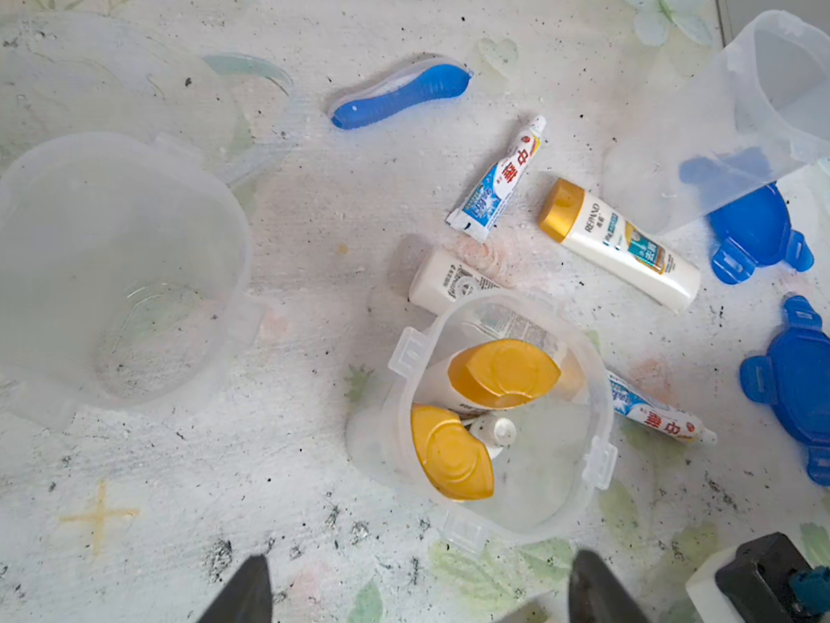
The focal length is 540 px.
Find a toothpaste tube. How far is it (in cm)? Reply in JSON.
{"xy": [483, 204], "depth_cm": 35.4}
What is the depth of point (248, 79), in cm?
33.8
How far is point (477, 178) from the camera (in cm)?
36.9
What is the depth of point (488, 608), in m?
0.294
